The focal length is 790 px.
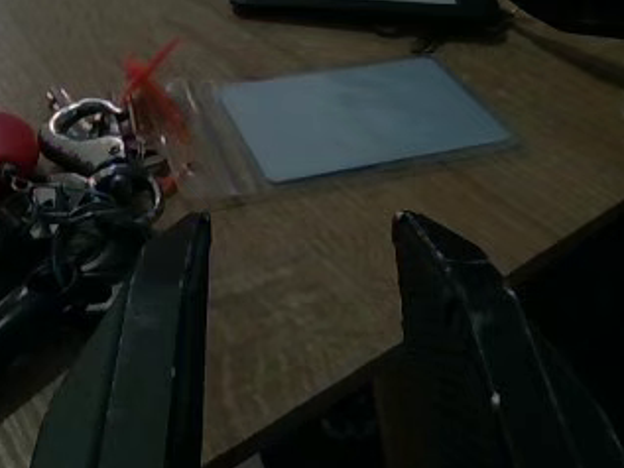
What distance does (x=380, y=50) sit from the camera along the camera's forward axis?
0.307 m

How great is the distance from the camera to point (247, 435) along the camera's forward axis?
0.176m

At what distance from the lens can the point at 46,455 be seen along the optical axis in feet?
0.232

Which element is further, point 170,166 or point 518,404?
point 170,166

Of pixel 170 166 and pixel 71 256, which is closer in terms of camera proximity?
pixel 71 256

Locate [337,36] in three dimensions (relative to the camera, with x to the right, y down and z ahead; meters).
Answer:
(0.011, -0.079, 0.312)

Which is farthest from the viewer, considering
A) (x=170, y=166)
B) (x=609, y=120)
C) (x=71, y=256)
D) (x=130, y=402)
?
(x=609, y=120)

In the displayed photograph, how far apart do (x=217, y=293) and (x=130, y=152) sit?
0.048m

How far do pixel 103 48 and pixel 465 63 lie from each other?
0.453 ft

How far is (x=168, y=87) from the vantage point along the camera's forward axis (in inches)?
10.58

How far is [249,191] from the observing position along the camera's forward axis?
23.5cm

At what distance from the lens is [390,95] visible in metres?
0.282

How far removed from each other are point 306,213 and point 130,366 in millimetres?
156

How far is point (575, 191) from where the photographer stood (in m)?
0.254

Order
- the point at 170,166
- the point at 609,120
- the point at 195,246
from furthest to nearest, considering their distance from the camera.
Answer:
the point at 609,120 > the point at 170,166 > the point at 195,246

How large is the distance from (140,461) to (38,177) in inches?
6.31

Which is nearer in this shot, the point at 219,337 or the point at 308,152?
the point at 219,337

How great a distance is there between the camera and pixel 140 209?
20.5 centimetres

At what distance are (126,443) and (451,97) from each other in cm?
23.5

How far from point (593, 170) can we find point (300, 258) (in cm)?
10.9

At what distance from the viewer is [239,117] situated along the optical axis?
0.859 ft

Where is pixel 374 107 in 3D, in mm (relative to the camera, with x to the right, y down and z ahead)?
(22, -44, 275)

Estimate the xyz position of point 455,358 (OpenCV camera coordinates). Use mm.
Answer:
(15, 13, 88)
